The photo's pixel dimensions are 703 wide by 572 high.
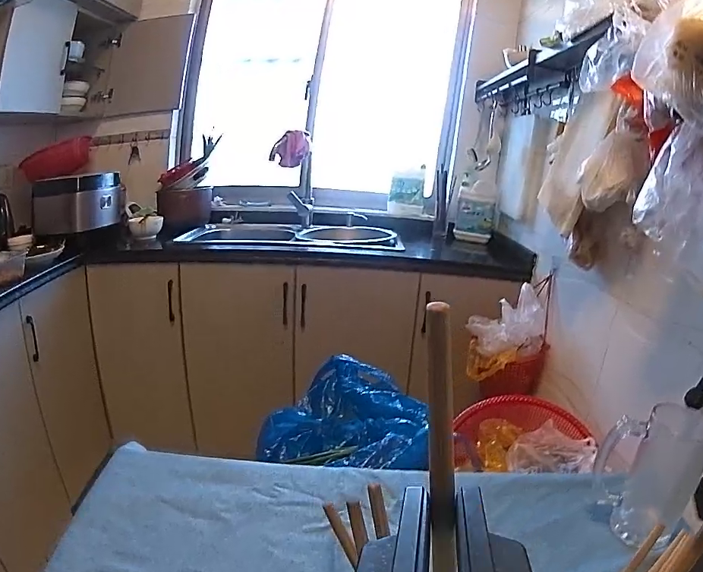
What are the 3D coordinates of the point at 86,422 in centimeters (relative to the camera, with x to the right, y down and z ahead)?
(-93.3, 40.5, 137.6)

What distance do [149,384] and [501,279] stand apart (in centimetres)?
120.6

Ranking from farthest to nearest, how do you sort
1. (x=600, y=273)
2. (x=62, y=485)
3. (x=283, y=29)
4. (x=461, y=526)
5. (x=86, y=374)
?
1. (x=283, y=29)
2. (x=86, y=374)
3. (x=62, y=485)
4. (x=600, y=273)
5. (x=461, y=526)

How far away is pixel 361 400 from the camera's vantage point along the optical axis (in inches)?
33.10

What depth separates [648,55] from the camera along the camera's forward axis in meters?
0.445

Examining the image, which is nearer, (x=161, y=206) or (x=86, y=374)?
(x=86, y=374)

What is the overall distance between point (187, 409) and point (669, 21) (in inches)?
63.44

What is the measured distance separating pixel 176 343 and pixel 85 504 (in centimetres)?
106.3

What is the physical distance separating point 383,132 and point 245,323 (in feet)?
3.265

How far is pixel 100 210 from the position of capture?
1385mm

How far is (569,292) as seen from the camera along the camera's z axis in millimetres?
1093

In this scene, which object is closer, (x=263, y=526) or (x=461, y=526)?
(x=461, y=526)

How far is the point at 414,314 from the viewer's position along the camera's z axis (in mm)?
1403

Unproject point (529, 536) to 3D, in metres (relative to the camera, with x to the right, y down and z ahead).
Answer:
(0.179, 0.256, 0.405)

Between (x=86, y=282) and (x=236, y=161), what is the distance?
0.829 meters

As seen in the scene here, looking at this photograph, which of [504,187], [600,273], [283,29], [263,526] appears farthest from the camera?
[283,29]

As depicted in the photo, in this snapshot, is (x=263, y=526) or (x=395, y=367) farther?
(x=395, y=367)

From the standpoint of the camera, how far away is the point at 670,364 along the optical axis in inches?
25.67

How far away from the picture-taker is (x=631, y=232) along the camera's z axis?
0.787 metres

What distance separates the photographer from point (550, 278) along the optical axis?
121.5 centimetres

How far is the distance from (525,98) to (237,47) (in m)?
1.226

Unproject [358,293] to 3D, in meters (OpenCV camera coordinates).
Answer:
(0.021, 0.022, 1.392)

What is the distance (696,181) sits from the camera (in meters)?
0.525
